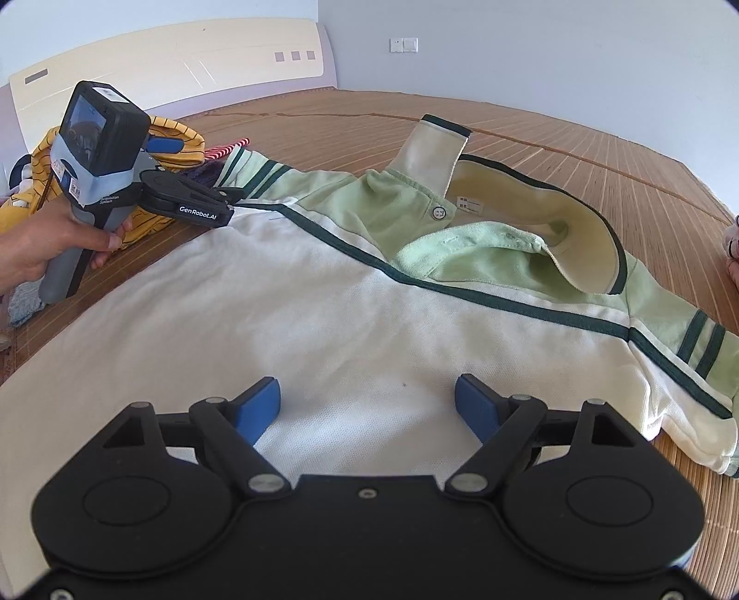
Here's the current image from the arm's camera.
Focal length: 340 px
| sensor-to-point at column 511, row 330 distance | 17.1 centimeters |
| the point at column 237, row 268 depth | 24.4 centimeters |
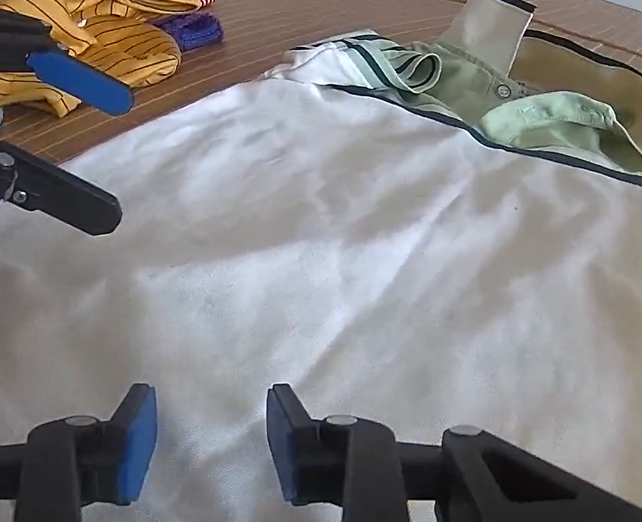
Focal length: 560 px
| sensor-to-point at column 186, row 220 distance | 27.1 centimeters |
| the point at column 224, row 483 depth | 15.5 centimeters |
